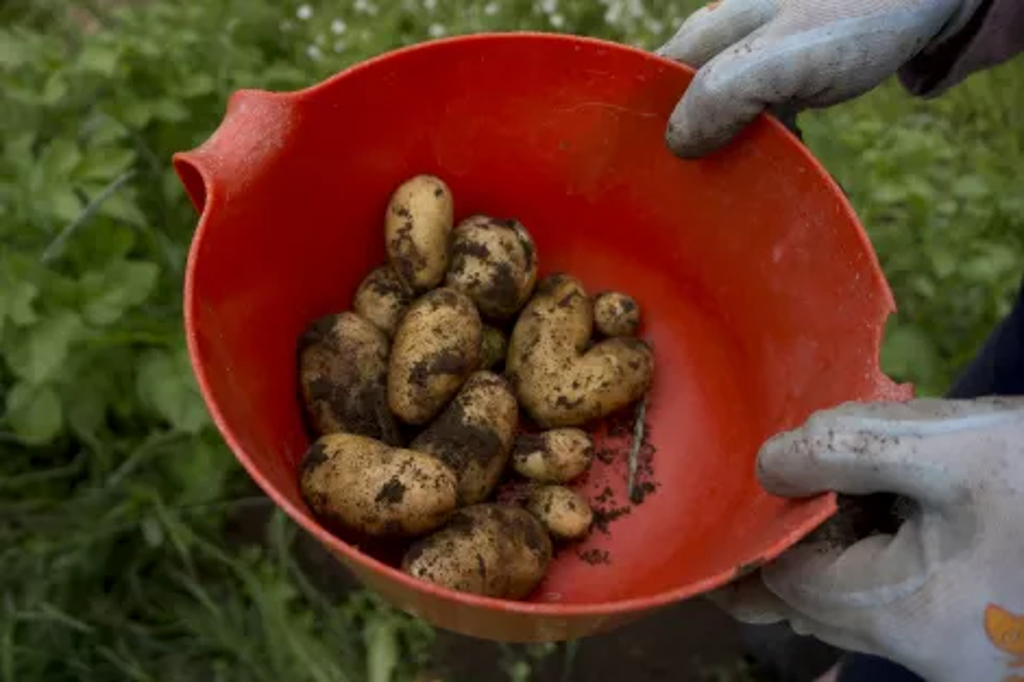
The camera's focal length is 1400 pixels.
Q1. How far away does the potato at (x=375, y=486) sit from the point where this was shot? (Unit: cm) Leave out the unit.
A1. 61.3

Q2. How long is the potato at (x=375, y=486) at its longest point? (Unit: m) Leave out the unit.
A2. 0.070

